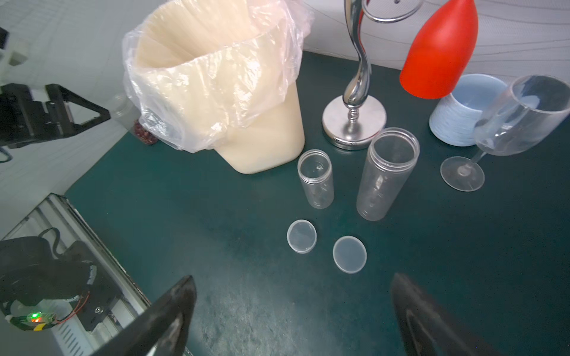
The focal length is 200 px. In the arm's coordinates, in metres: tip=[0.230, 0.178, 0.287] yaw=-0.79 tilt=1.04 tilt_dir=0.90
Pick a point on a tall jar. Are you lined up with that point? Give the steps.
Tall jar: at (400, 155)
Where the gripper would land if lowered straight down: (324, 302)
Offset right in the picture ≈ 0.115 m
Offset up in the picture ≈ 0.147 m
Picture right, in the arm's axes = (cos(yaw), sin(yaw)) = (cos(-0.79), sin(-0.79)) = (0.704, -0.710)
Picture up, in the arm's axes = (-sin(yaw), cos(yaw)) = (0.710, 0.704)
Move = offset right * picture right + offset up * picture up = 0.115 * (0.704, -0.710) + 0.147 * (0.710, 0.704) = (0.185, 0.022) m
Goal = tip + move = (0.230, 0.178) + (0.185, 0.022) = (0.415, 0.200) m
Distance to move = sqrt(0.185^2 + 0.022^2) = 0.186 m
Lined up (within 0.02 m)? 0.186 >= 0.02, so no
